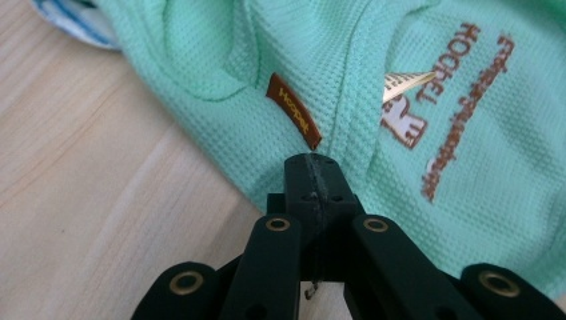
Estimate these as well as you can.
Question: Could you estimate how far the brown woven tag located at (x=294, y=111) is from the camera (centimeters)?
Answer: 10.3 cm

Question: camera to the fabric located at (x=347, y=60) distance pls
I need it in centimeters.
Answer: 10.5 cm

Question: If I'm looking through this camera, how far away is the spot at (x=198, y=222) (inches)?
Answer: 4.3 in

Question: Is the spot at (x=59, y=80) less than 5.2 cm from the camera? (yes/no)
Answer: no

